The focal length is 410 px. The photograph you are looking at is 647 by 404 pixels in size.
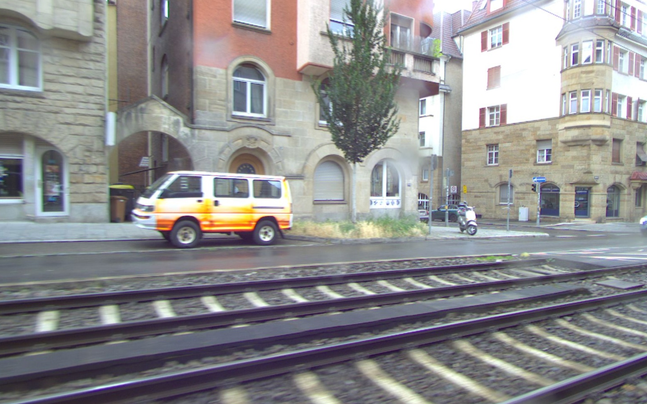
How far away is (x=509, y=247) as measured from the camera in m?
12.3

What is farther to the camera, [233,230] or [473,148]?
[473,148]

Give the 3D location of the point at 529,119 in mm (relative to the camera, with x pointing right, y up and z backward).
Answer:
(16361, 6276, -32424)

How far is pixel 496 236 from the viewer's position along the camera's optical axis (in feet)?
50.7

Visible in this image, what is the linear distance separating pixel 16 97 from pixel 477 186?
33573 millimetres

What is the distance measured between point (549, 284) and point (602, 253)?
5.29m

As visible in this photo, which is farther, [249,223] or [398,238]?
[398,238]

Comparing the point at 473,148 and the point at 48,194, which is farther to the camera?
the point at 473,148

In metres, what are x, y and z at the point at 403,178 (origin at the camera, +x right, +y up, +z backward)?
(3.96, 1.12, -20.42)

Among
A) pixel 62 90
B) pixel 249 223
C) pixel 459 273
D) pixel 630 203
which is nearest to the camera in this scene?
pixel 459 273

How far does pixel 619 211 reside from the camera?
1246 inches

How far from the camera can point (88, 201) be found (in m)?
13.6

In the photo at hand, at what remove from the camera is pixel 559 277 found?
8451 millimetres

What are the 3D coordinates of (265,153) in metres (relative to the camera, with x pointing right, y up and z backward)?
(-2.34, 1.89, -16.82)

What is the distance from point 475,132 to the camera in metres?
37.0

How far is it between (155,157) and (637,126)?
35.5m

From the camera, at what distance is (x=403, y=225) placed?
585 inches

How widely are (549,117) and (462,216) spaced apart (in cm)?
1909

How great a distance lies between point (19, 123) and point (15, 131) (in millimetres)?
524

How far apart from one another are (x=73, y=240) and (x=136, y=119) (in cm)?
513

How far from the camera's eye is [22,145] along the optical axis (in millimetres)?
12919

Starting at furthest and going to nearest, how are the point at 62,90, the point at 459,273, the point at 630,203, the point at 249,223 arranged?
the point at 630,203
the point at 62,90
the point at 249,223
the point at 459,273

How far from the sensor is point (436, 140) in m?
41.3
